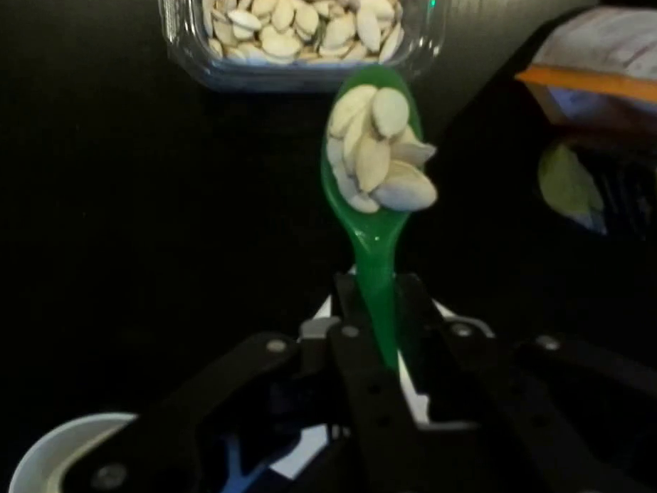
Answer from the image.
Which one's further back, the surface at (x=401, y=288) or the surface at (x=193, y=123)? It would be the surface at (x=193, y=123).
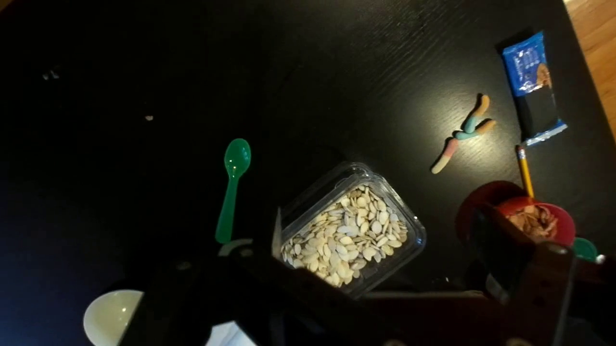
Which one's further back, the surface at (x=406, y=299) or the surface at (x=486, y=167)? It would be the surface at (x=486, y=167).
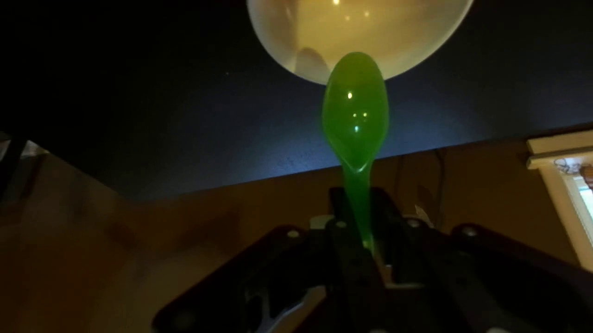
Which one's further back, the surface at (x=304, y=149) or the surface at (x=58, y=269)? It would be the surface at (x=58, y=269).
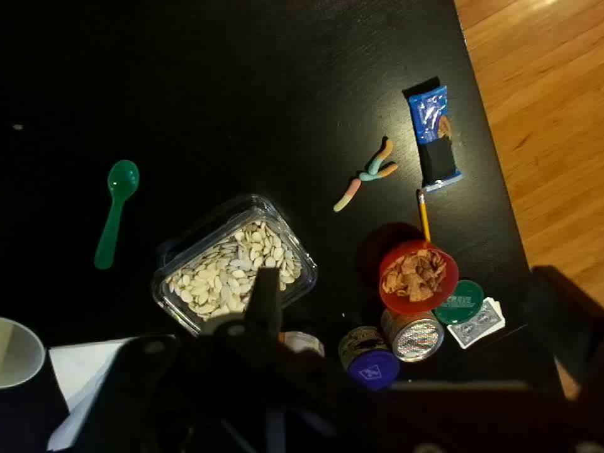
Which one's further back, the surface at (x=275, y=257) or the surface at (x=553, y=173)? It would be the surface at (x=553, y=173).
